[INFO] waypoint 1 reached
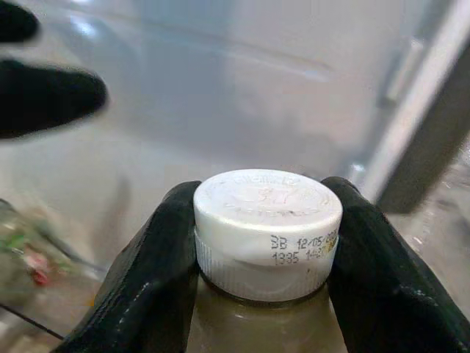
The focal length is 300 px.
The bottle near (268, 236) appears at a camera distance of 59 millimeters.
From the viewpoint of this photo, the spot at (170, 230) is 65 millimeters away.
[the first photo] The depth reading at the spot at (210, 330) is 73 millimeters.
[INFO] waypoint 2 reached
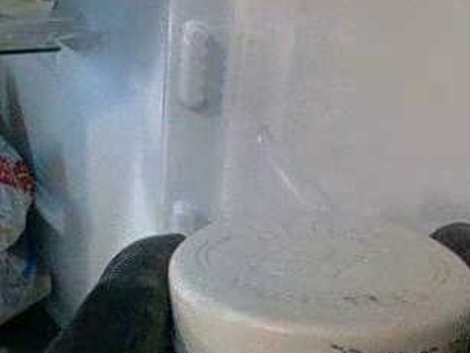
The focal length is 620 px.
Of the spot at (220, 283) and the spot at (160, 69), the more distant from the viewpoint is the spot at (160, 69).
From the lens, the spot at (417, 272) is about 71 millimeters away.
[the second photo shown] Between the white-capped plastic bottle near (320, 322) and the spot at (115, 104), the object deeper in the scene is the spot at (115, 104).
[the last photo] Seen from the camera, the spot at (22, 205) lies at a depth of 461 millimeters.
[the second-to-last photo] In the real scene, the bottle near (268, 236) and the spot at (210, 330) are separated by 32 millimeters, point to point.
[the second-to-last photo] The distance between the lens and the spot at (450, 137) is 167 millimeters.
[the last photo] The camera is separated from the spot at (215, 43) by 264 millimeters.
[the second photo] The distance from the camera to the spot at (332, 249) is 78 millimeters.
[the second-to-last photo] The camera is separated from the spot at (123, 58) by 220 millimeters.
